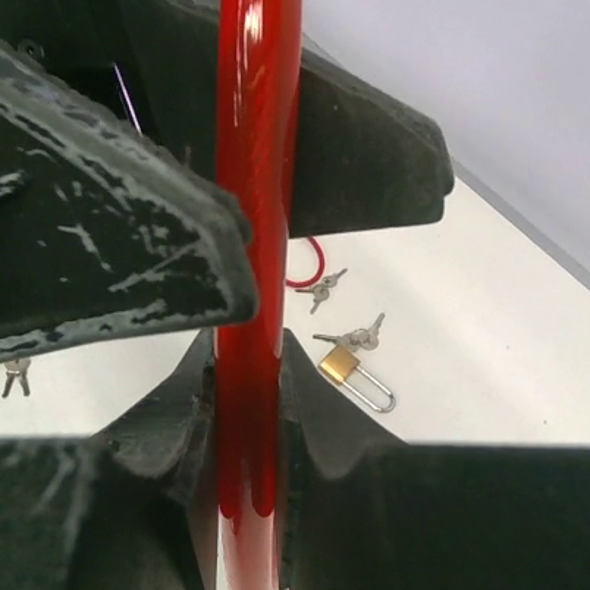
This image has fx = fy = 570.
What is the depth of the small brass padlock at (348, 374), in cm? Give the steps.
True span: about 7.1 cm
Edges: (328, 354), (386, 412)
Span in the image = sqrt((386 - 328)^2 + (412 - 354)^2) = 82 px
Depth = focal length * true span / span in the image = 570 * 7.1 / 82 = 49.4 cm
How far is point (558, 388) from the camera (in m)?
0.511
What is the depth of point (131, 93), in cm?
14.2
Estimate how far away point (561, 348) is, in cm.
53.6
